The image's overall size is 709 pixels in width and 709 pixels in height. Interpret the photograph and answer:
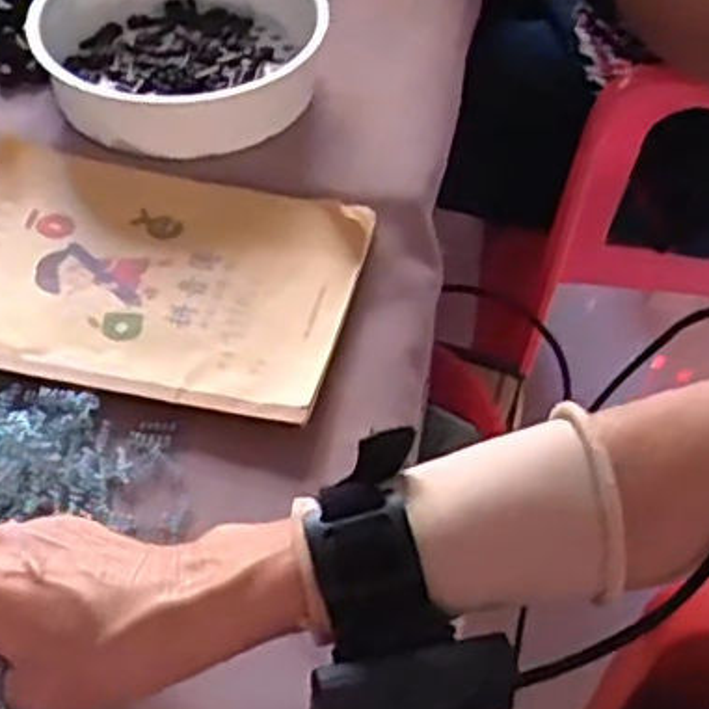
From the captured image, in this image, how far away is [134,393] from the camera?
1.625 ft

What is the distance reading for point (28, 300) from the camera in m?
0.535

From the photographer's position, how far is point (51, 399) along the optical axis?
49.4cm

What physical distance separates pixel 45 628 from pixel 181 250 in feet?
0.827

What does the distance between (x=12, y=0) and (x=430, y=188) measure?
28.0 cm

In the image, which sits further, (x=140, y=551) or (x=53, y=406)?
(x=53, y=406)

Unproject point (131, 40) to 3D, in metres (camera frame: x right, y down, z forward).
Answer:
(-0.137, -0.193, 0.669)

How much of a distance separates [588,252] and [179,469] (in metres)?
0.509

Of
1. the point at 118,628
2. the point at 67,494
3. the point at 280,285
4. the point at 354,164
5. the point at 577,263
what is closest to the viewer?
the point at 118,628

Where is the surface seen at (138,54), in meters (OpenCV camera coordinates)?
(-0.130, -0.180, 0.655)

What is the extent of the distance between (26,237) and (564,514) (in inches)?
13.23

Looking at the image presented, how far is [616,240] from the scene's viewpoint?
87.4 centimetres

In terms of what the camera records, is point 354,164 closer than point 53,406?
No

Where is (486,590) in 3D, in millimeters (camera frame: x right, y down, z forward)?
(47, 84, 377)

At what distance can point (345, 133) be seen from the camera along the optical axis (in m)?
0.631

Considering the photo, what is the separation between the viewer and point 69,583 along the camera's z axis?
14.02 inches

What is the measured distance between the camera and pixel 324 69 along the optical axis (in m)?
0.657

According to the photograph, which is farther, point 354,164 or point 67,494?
point 354,164

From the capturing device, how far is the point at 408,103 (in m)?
0.654

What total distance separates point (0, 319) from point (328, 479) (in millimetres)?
182

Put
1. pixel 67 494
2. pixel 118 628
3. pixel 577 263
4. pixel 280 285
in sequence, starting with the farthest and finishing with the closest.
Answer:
pixel 577 263, pixel 280 285, pixel 67 494, pixel 118 628

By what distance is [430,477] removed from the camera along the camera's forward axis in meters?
0.379
